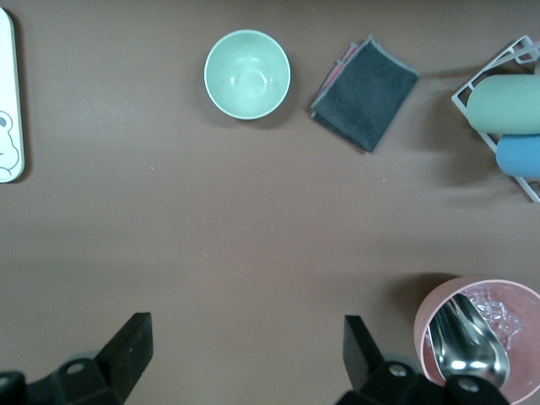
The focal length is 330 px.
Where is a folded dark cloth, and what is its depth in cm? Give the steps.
Location: (365, 82)
Edge pixels: (337, 133), (388, 53)
Size in the image = √((388 - 337)² + (133 - 53)²) = 95 px
Actual size ≈ 14.2 cm
Distance = focal length · actual size / size in the image = 330 · 14.2 / 95 = 49.3 cm
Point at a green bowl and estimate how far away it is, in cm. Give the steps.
Location: (248, 74)
Edge pixels: (227, 114), (267, 34)
Size in the image = √((267 - 227)² + (114 - 34)²) = 89 px
Actual size ≈ 12.3 cm
Distance = focal length · actual size / size in the image = 330 · 12.3 / 89 = 45.6 cm
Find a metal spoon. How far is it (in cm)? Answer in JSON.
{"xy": [468, 344], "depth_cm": 48.6}
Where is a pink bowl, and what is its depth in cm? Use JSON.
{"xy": [513, 297], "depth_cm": 50.1}
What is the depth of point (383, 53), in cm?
49.0
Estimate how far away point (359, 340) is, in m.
0.12
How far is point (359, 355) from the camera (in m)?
0.12
